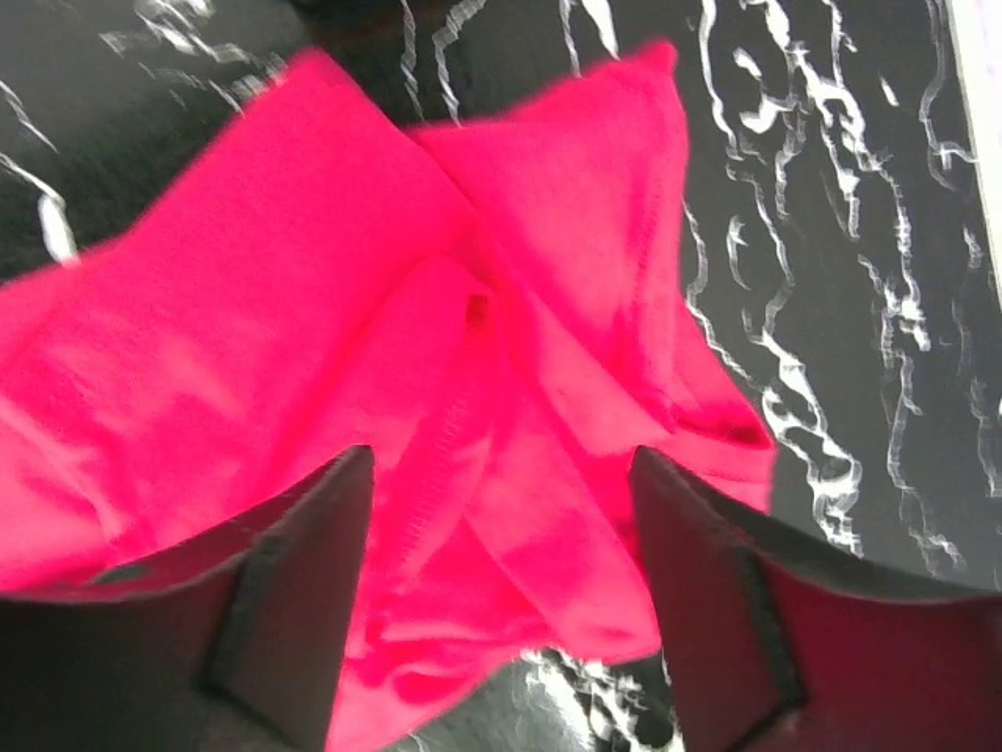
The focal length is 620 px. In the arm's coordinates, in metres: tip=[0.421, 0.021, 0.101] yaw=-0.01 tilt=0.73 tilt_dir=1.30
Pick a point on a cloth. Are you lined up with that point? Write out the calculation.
Cloth: at (450, 298)
Going straight down, the gripper lands at: (457, 406)
Error right in the image ≈ -0.001 m
Error up in the image ≈ 0.038 m
Image right, in the arm's axes = (cos(yaw), sin(yaw)) = (cos(-0.01), sin(-0.01)) = (1.000, -0.010)
Image up, in the arm's axes = (-sin(yaw), cos(yaw)) = (0.010, 1.000)
Move = error right * image right + error up * image up = -0.001 * (1.000, -0.010) + 0.038 * (0.010, 1.000) = (-0.001, 0.038) m
Goal = tip + move = (0.421, 0.021) + (-0.001, 0.038) = (0.420, 0.059) m
Length of the move = sqrt((-0.001)^2 + 0.038^2) = 0.038 m
Lined up (within 0.02 m)? 0.038 >= 0.02, so no
